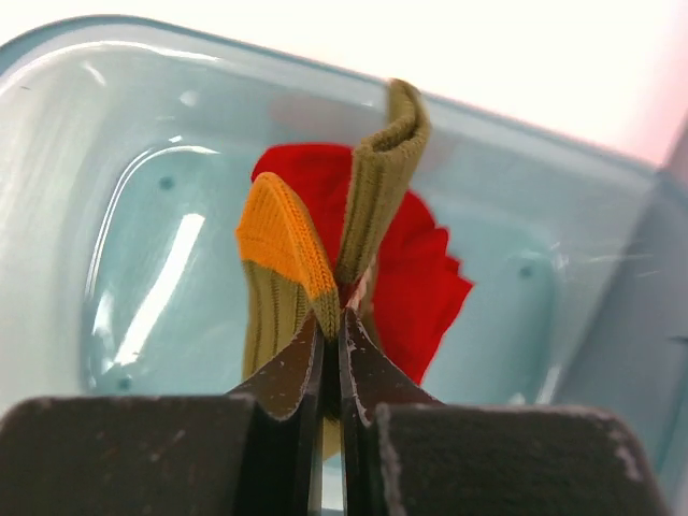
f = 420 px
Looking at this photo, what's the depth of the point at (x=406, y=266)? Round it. 10 inches.
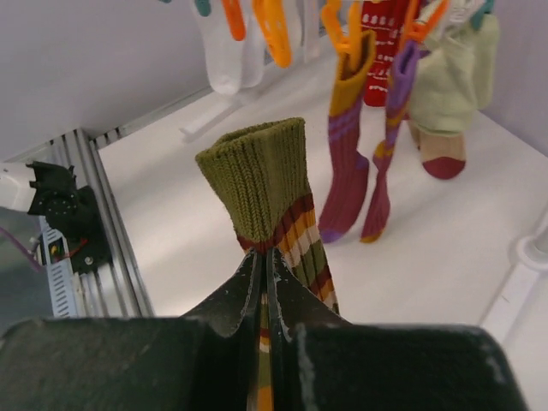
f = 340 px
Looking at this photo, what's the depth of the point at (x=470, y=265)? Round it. 20 inches.
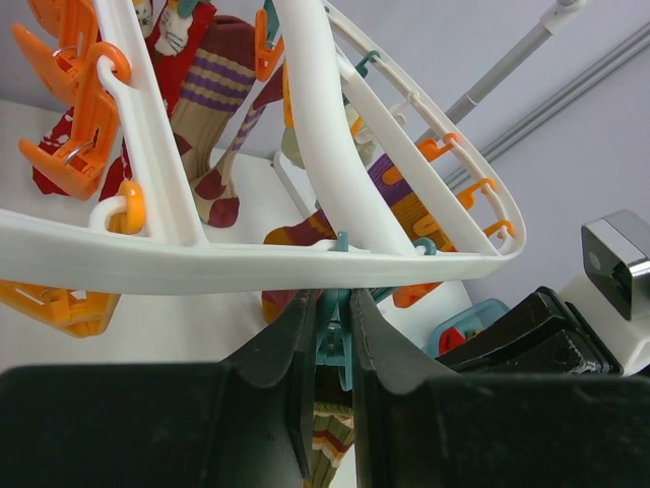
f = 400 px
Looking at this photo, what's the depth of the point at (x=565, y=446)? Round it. 1 inch.
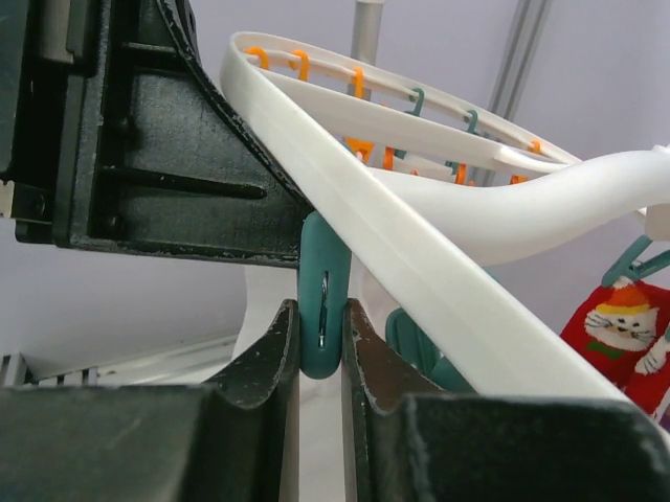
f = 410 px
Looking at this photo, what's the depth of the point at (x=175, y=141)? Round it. 5 inches.
